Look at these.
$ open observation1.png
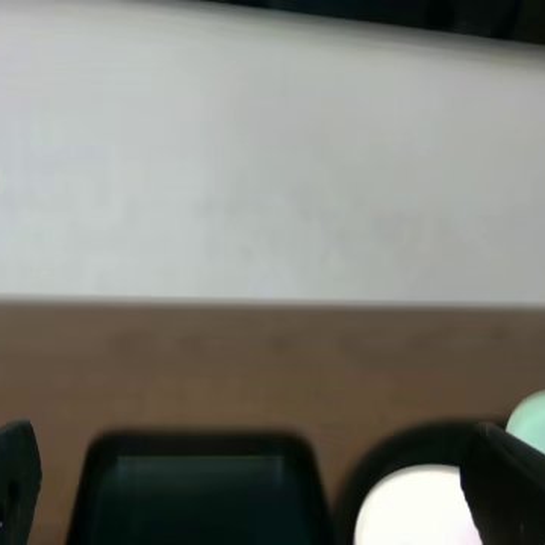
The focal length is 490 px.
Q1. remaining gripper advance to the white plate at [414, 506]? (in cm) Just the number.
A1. 21.0

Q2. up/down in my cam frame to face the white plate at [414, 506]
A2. down

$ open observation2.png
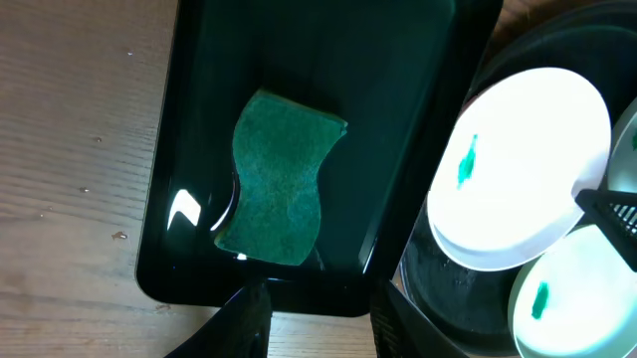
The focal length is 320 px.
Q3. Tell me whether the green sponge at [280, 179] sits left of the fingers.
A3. yep

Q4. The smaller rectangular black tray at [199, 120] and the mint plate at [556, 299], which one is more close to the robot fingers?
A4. smaller rectangular black tray

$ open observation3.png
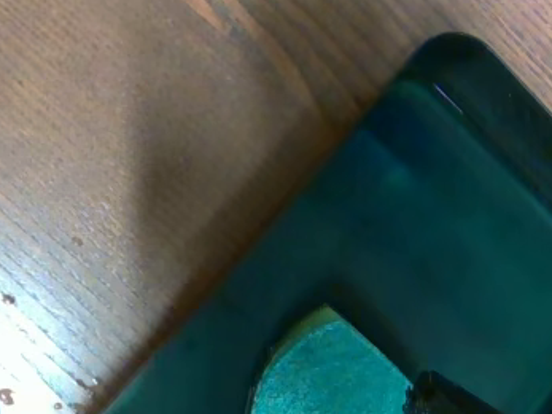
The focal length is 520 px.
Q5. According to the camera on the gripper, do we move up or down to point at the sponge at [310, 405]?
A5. down

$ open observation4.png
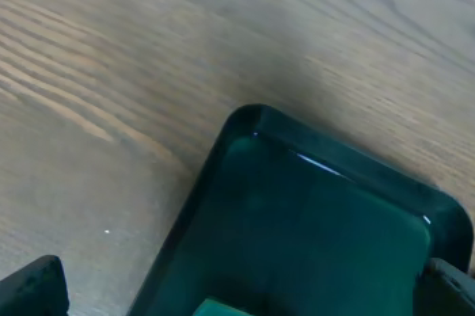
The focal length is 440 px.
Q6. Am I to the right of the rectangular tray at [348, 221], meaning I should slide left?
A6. nope

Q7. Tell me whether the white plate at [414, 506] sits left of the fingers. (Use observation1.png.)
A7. nope

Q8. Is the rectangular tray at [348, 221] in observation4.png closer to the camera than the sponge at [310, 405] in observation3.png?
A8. nope

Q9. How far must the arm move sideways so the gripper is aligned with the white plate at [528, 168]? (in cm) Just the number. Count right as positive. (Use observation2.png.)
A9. +19.2

